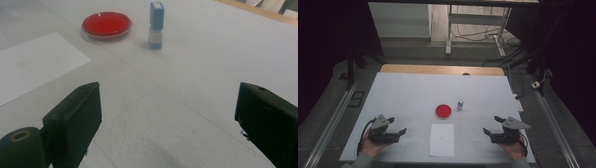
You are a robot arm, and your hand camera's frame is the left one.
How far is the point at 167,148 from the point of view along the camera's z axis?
15.4 cm

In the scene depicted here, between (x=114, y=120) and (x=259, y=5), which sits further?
(x=259, y=5)

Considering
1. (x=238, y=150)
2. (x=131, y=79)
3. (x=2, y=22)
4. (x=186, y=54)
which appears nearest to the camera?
(x=238, y=150)

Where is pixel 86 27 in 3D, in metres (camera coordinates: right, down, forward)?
(-0.096, -0.088, 0.271)

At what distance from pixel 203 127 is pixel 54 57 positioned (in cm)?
21.3

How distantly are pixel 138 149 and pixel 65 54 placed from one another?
0.569 feet

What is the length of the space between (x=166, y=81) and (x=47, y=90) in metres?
0.137

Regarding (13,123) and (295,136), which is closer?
(295,136)

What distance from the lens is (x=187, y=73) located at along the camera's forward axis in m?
0.224

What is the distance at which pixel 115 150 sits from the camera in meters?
0.152

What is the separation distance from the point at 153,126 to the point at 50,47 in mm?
198

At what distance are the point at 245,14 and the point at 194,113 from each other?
0.292 metres

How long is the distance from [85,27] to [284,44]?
0.323 meters

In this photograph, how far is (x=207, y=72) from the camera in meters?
0.225

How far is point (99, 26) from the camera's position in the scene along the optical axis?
0.909 feet

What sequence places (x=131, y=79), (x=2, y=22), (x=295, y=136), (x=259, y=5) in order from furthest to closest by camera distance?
(x=259, y=5), (x=2, y=22), (x=131, y=79), (x=295, y=136)

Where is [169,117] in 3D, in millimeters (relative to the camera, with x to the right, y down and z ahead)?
(21, 34, 177)

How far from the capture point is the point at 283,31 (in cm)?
30.7

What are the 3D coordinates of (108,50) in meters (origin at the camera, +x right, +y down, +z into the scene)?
(-0.059, -0.050, 0.255)

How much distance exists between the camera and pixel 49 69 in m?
0.224

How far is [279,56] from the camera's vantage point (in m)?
0.255

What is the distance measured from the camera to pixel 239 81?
0.709ft

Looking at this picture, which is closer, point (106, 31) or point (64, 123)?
point (64, 123)
